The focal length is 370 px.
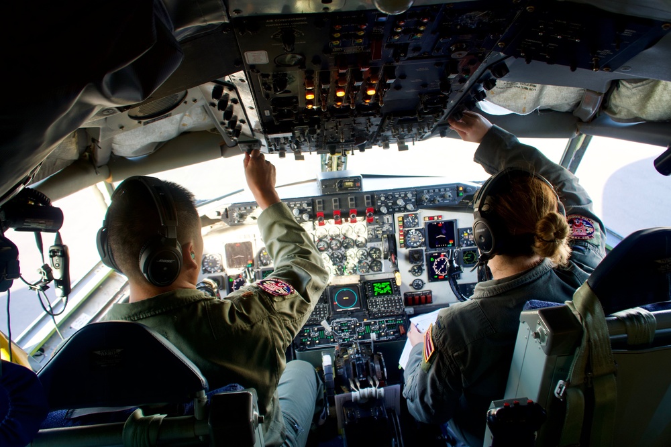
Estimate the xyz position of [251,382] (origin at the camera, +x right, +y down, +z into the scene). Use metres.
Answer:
(-0.25, 0.48, 1.12)

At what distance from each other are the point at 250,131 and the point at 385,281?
201cm

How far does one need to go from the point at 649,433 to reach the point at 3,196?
1.70 metres

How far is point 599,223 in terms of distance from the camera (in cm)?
168

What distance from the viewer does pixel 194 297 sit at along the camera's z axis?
45.9 inches

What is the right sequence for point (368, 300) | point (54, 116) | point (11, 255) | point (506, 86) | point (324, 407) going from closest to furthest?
point (54, 116) → point (11, 255) → point (506, 86) → point (324, 407) → point (368, 300)

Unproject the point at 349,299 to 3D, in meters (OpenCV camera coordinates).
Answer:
(0.13, 0.68, 3.30)

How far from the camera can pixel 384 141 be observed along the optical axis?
224 cm

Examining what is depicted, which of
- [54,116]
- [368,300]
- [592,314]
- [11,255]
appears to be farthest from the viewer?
[368,300]

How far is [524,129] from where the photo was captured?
2.60 m

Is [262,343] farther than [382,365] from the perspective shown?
No

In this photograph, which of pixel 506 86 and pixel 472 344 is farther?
pixel 506 86

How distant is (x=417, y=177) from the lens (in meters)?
3.33

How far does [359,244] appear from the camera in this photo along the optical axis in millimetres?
3279

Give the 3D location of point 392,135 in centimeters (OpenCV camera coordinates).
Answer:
(33, -51, 213)

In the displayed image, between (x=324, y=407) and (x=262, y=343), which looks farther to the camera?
(x=324, y=407)

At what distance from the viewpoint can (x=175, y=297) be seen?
1.14 m

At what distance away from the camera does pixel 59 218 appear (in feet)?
4.59

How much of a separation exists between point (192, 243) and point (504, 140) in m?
1.54

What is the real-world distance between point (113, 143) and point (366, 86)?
1655 millimetres

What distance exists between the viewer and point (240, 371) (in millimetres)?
1102

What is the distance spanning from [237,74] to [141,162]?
1.51 metres

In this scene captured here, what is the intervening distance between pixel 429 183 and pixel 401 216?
1.24 ft
